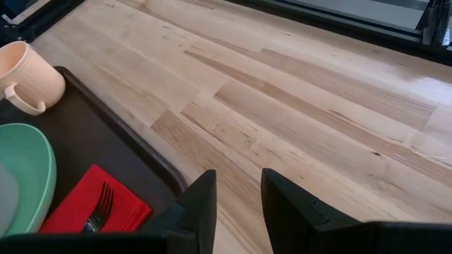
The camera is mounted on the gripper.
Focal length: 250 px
Q: What's the left-right separation from the fingertips to the fork at pixel column 98, row 219 (cm)? A rough figure will do. Just the number. Count right as positive.
A: -15
Q: What's the left-right separation from the fingertips to the red napkin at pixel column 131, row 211 (cm)? A rough figure will do. Just the number. Positive means right.
A: -11
Q: What's the left-right separation from the fingertips to the mug at pixel column 17, row 72 (cm)? A rough figure will do. Just the number. Use signs: + is right.
A: -30
Q: How far vertically does the red napkin sit from the gripper's forward line, in the gripper's own frame (cm)? A rough figure will do. Just the number. Count down as positive.
A: +12
